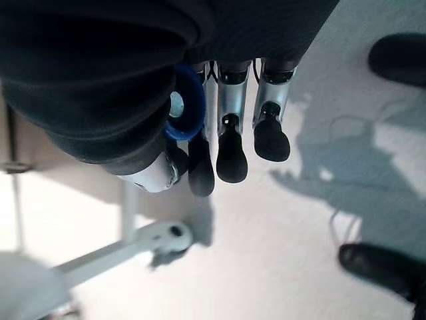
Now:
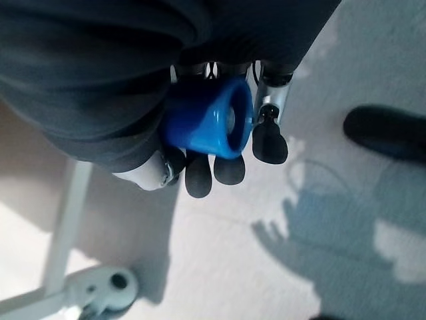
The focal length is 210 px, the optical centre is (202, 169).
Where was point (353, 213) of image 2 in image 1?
[380, 149]
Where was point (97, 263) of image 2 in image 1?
[156, 220]
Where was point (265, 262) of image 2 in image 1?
[297, 203]
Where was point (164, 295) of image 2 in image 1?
[213, 238]
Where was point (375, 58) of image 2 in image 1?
out of view
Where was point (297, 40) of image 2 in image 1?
on the gripper
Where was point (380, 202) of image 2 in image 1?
[407, 134]
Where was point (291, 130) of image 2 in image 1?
[313, 76]
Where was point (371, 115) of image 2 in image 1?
[395, 46]
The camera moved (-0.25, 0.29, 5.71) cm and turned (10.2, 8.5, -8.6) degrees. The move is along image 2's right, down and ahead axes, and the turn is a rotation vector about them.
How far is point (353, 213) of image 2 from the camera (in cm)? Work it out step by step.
Match in image 1: (380, 149)
Lens distortion: small
Without the rotation = (380, 149) rotated by (-10.2, -8.5, 8.6) degrees = (332, 209)
Parallax in x = 332 - 353 = -21 px
Pixels from centre = 332 - 202 = 130 px
Depth = (focal length × move right - pixels from centre × move ahead) / parallax = (210 × (-0.25) - 130 × 5.71) / (-21) = (-52.5 - 742.3) / (-21) = -794.8 / (-21) = 37.8 cm
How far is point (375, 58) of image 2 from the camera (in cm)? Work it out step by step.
Match in image 1: out of view, so can't triangulate
Estimated depth ≈ 35.8 cm
